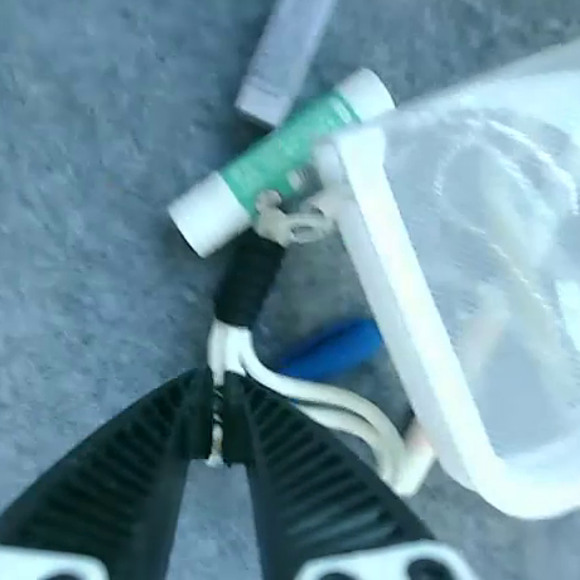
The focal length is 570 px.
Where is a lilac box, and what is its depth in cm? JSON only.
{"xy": [289, 44], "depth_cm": 19.3}
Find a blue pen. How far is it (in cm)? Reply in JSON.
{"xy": [328, 349], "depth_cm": 20.5}
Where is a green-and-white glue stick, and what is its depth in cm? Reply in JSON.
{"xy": [278, 165], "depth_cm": 19.2}
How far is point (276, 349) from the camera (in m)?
0.212
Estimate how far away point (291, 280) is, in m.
0.209
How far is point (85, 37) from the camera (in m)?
0.201
